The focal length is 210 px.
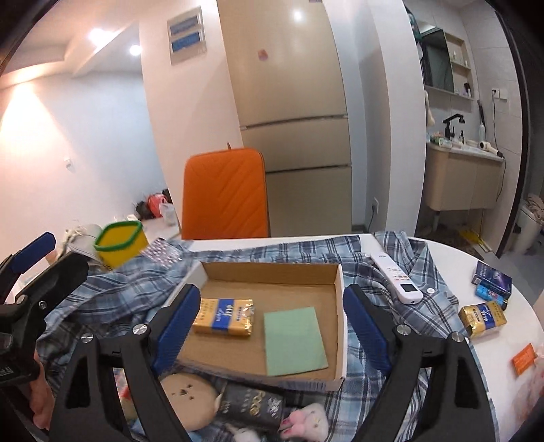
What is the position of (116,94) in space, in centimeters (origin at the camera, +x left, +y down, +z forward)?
(230.0, -200.4, 193.4)

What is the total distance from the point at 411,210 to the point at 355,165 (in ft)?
1.848

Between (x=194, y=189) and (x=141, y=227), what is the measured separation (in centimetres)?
30.0

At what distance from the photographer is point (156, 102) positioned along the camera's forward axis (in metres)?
1.304

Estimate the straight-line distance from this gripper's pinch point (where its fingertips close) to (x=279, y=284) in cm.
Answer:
21.4

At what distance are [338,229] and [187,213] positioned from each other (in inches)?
31.38

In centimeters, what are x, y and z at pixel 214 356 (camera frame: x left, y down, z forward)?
(7.4, 16.4, 22.7)

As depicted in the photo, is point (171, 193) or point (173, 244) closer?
point (173, 244)

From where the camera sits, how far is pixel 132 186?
259.1 cm

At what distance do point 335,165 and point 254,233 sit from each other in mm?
591

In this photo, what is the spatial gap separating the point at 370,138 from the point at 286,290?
1.317 m

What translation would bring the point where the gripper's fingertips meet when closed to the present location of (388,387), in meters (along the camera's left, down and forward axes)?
(-0.033, 0.010, -0.089)

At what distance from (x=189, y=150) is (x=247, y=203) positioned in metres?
1.216

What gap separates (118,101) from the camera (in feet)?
6.584

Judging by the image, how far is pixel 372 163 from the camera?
4.214 ft

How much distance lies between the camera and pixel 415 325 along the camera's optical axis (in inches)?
7.52

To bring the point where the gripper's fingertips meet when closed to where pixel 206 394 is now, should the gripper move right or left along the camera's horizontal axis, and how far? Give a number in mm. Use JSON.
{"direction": "left", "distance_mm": 74}

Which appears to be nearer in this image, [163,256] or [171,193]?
[163,256]

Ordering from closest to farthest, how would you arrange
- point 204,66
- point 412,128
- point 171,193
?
point 412,128
point 204,66
point 171,193

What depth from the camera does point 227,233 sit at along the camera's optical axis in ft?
2.278

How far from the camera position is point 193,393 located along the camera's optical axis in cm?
17.0

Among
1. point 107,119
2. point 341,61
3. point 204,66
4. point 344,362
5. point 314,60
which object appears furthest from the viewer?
point 107,119

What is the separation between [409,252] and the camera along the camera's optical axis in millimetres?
322

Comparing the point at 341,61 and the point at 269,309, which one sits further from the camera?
the point at 341,61

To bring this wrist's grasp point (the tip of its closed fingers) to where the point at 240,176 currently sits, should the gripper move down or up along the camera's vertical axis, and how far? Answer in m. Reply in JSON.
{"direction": "up", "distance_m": 0.193}

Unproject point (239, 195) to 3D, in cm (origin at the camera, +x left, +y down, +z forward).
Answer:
(9.8, -10.2, 61.9)

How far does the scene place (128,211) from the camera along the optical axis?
2.587 metres
